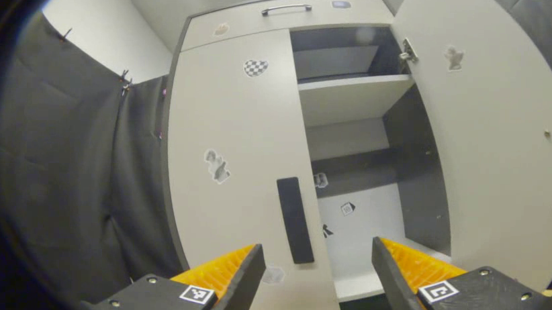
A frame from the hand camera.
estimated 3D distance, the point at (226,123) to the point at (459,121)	39 cm.
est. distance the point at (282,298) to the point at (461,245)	35 cm.
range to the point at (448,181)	30 cm.
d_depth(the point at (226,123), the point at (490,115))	20 cm.
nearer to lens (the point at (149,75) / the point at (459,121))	The point at (459,121).
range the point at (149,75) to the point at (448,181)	229 cm.
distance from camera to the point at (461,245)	25 cm.
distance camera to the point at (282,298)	31 cm.
